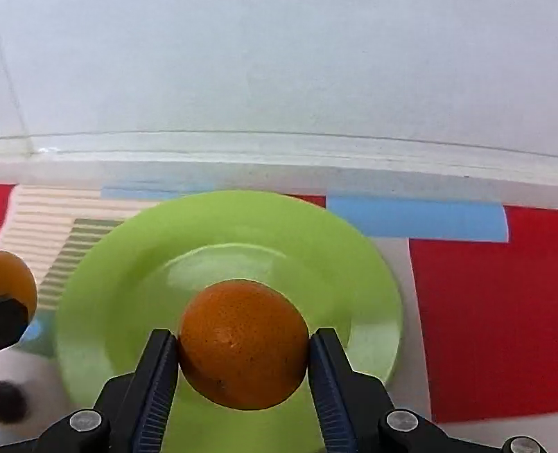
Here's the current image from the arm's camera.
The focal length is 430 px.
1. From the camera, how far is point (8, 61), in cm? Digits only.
29.0
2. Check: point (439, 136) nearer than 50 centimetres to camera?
Yep.
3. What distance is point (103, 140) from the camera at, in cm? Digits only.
34.1
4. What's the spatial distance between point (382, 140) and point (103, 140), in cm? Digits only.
23.3
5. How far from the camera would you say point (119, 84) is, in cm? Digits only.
30.5
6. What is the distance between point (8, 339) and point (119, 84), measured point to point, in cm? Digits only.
24.3
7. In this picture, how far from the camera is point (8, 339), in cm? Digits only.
11.7
